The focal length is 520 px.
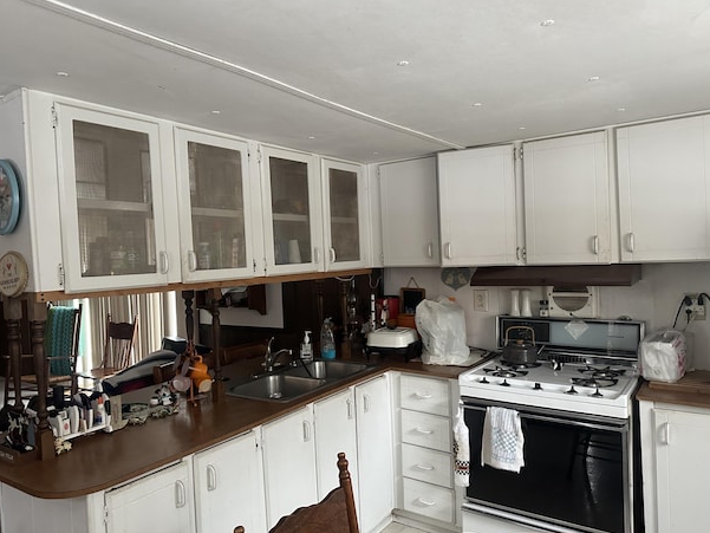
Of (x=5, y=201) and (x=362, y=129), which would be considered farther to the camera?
(x=362, y=129)

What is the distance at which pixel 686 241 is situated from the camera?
253 cm

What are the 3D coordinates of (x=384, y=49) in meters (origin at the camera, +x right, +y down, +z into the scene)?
(0.09, -0.67, 1.59)

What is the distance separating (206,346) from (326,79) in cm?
329

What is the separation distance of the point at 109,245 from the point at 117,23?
947 mm

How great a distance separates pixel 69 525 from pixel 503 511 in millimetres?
2040

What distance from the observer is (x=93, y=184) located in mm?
1984

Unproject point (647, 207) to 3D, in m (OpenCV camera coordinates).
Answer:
(1.46, -0.30, 2.61)

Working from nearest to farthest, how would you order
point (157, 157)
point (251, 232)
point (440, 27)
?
point (440, 27)
point (157, 157)
point (251, 232)

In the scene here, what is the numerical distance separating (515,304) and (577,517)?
4.02 ft

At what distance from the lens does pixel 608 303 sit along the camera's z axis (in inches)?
119

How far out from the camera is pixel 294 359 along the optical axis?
11.5 ft

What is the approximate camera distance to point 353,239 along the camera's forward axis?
3.43 meters

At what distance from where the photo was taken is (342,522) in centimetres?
141

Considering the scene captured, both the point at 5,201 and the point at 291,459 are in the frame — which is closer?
the point at 5,201

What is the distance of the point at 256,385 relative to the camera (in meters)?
2.90

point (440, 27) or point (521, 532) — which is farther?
point (521, 532)

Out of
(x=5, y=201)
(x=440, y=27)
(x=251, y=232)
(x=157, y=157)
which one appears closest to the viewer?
(x=440, y=27)

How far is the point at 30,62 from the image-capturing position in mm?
1572

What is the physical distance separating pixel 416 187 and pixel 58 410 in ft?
7.73

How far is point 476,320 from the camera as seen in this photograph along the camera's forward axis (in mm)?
3488

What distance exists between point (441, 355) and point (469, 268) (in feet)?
2.14

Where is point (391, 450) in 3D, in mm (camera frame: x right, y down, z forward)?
(219, 1104, 3119)
